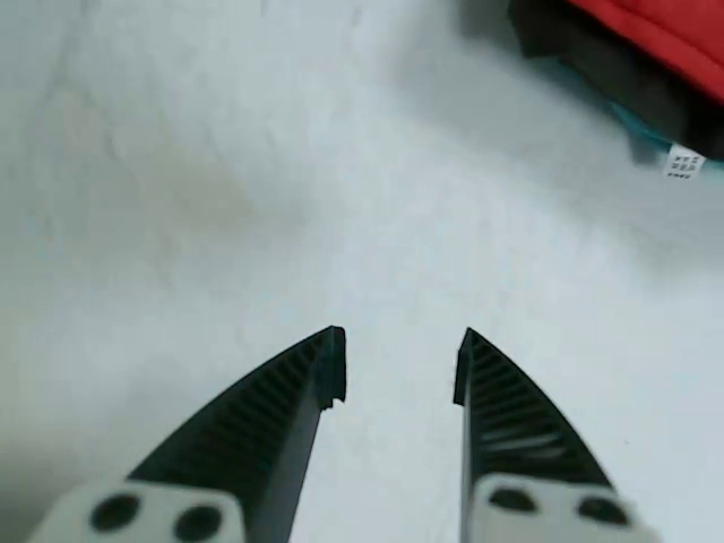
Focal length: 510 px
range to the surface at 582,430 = 0.205 meters
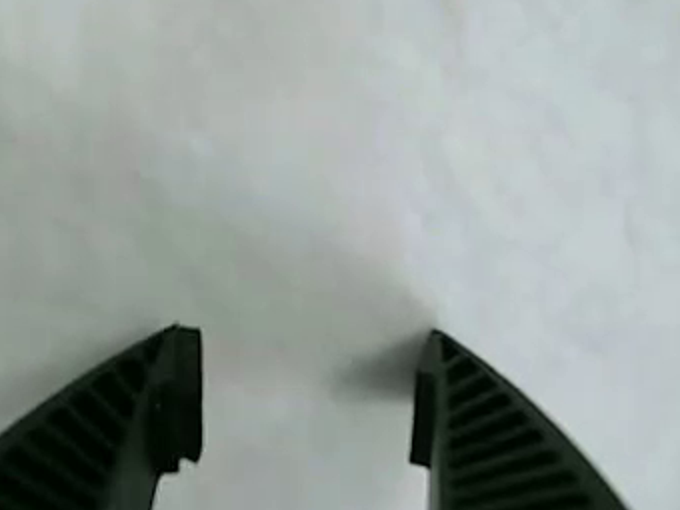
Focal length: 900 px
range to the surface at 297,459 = 0.150 meters
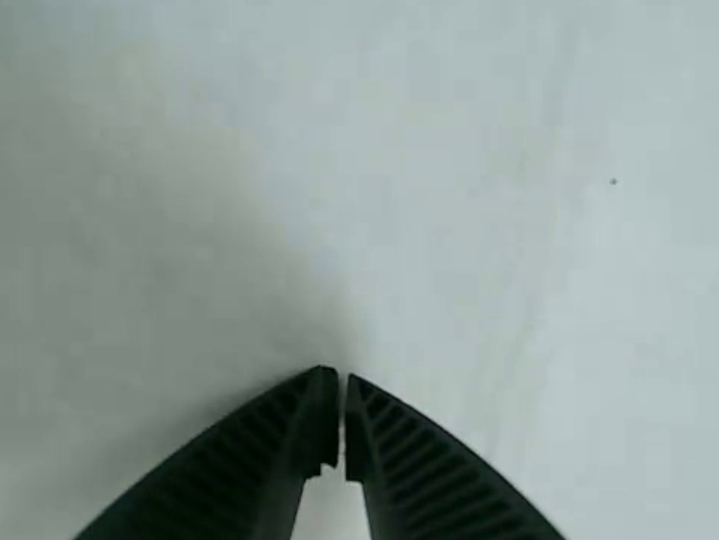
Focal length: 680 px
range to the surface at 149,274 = 0.114 meters
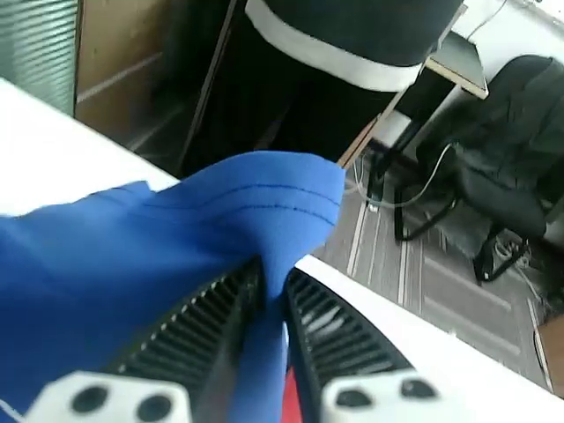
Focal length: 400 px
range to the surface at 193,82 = 2.429 meters
